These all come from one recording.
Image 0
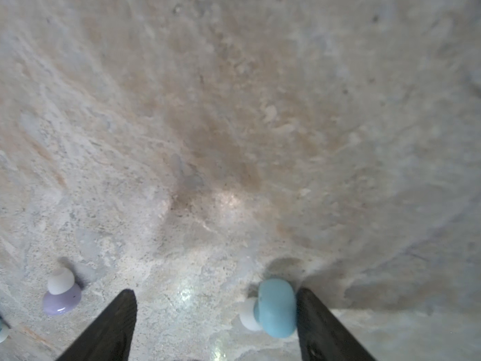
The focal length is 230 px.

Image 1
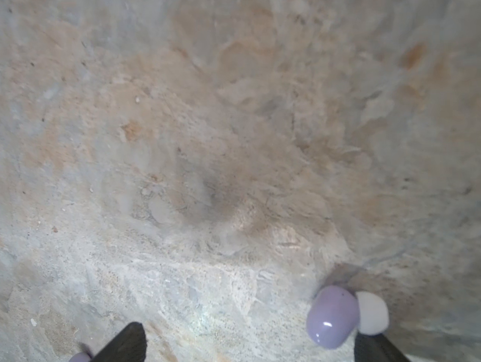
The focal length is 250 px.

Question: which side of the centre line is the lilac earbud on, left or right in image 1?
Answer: right

